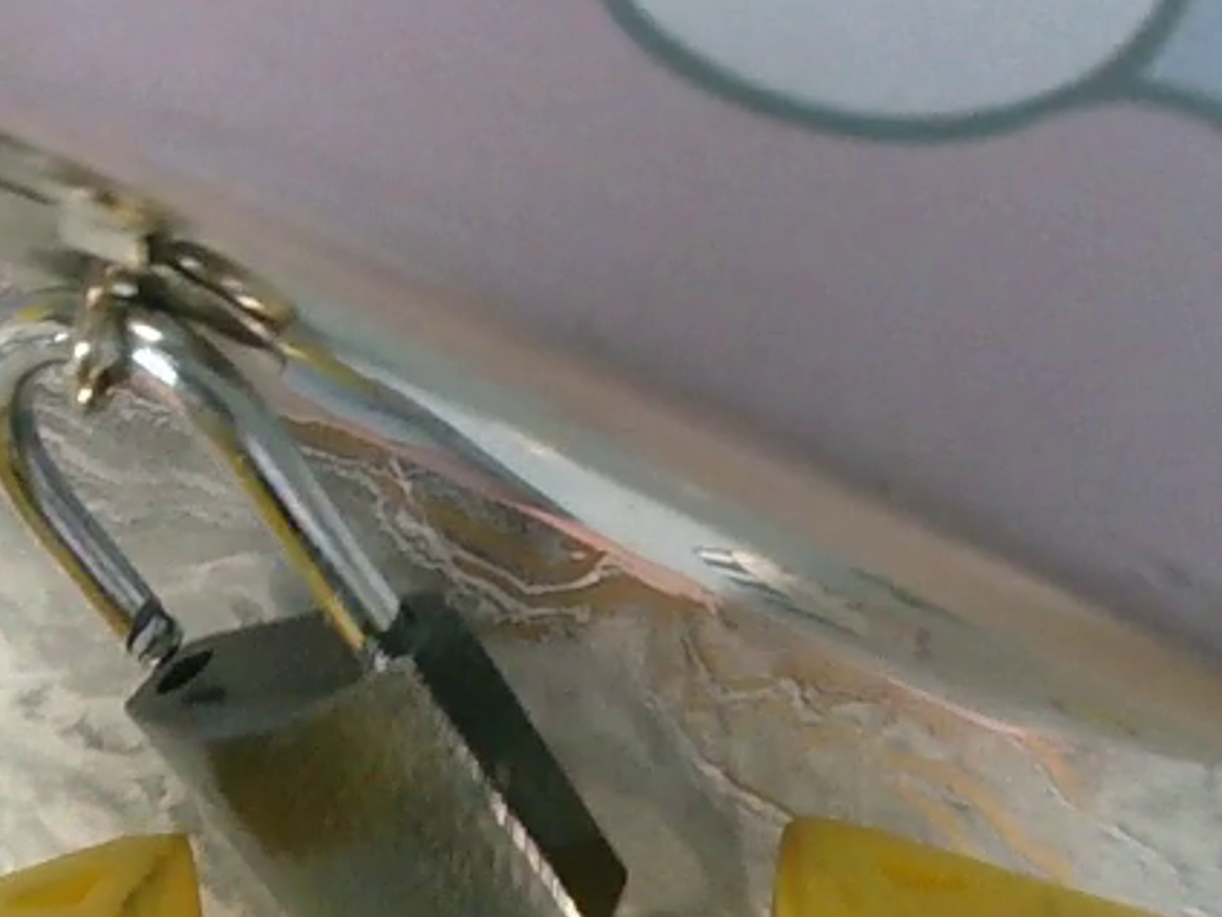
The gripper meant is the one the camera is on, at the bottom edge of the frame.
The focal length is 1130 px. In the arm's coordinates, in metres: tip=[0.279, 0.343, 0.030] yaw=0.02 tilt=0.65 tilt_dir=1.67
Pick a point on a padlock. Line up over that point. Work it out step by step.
Padlock: at (344, 777)
Spot straight below the gripper: (489, 886)
Gap right in the picture ≈ -0.011 m
Gap up in the picture ≈ 0.010 m
Picture right, in the arm's axes = (cos(yaw), sin(yaw)) = (cos(0.02), sin(0.02)) = (1.000, 0.020)
Picture up, in the arm's axes = (-sin(yaw), cos(yaw)) = (-0.020, 1.000)
Move = gap right · picture right + gap up · picture up = -0.011 · (1.000, 0.020) + 0.010 · (-0.020, 1.000) = (-0.011, 0.010) m
Target = tip + move = (0.279, 0.343) + (-0.011, 0.010) = (0.268, 0.353) m
Distance to move = √((-0.011)² + 0.010²) = 0.015 m
Already lined up (within 0.02 m)? 0.015 < 0.02, so yes
